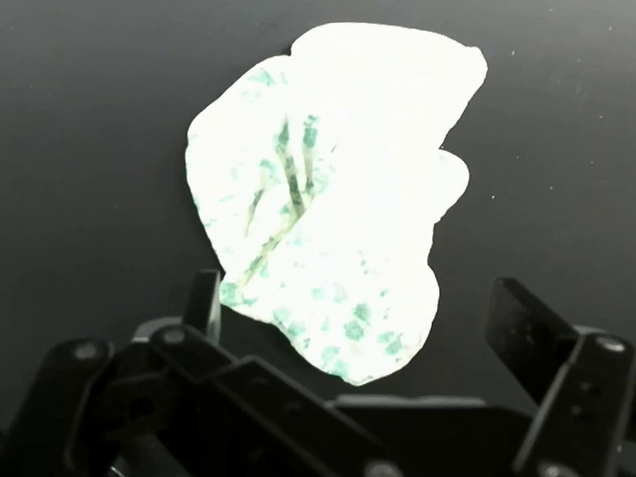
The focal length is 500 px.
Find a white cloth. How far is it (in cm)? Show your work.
Position in the image: (330, 193)
Edge pixels: (284, 333), (361, 23)
Apparent size = sqrt((361 - 284)^2 + (333 - 23)^2) = 319 px
Real size ≈ 18.7 cm
Depth = focal length * real size / apparent size = 500 * 18.7 / 319 = 29.3 cm
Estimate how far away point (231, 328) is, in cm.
33.9
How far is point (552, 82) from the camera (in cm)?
32.7
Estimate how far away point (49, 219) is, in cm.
29.1
